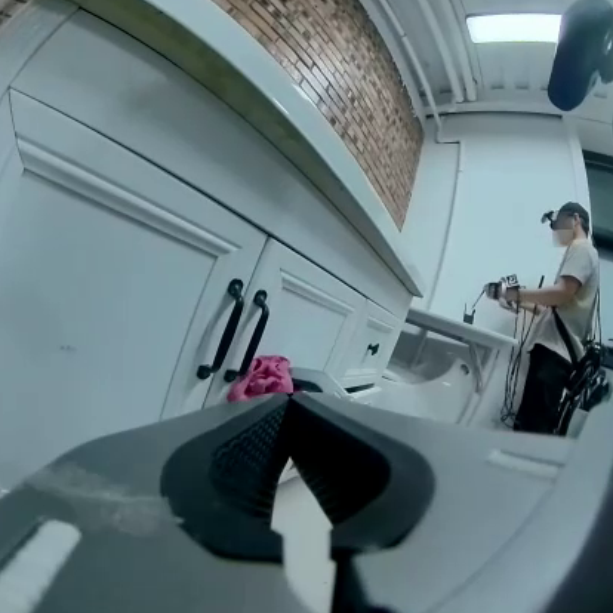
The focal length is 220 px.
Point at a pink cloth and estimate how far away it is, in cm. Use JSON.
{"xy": [267, 378], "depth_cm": 26.8}
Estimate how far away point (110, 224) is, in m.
0.155
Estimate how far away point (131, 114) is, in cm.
13.8
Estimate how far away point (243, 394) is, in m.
0.262
